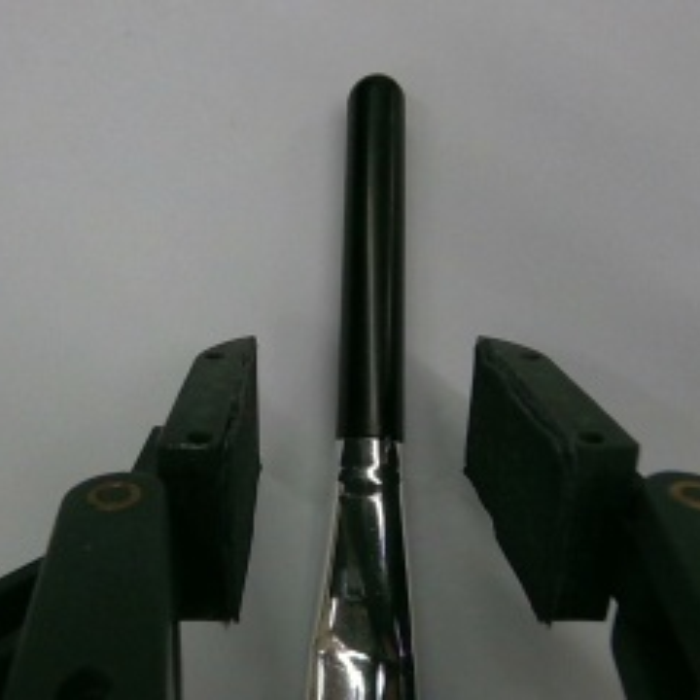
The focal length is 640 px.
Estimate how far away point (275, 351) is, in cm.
12.0
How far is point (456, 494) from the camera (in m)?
0.114
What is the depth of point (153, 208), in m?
0.127
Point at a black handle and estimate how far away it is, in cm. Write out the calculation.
Pixel: (368, 360)
Edges: (345, 258), (401, 258)
Size in the image = 401 − 345 = 56 px
Actual size ≈ 1.0 cm
Depth = focal length × actual size / size in the image = 640 × 1.0 / 56 = 11.4 cm
